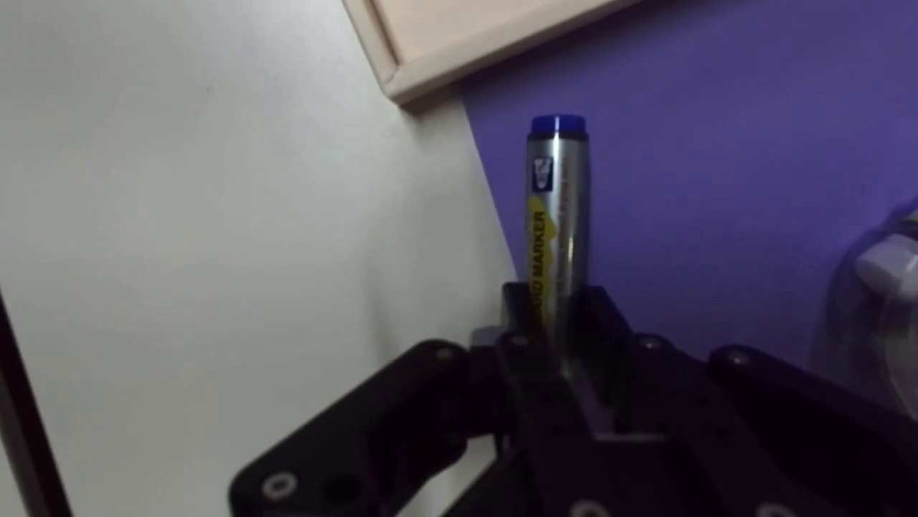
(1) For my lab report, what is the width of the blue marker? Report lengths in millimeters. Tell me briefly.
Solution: Around 20 mm across.
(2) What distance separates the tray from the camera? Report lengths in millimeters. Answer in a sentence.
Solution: I'd estimate 159 mm.
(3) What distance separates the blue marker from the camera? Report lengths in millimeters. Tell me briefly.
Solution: 164 mm or so.
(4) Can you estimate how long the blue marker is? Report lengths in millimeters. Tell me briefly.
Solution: About 76 mm, I think.
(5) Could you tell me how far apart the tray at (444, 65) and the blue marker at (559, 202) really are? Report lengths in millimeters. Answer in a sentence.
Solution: I get 54 mm.
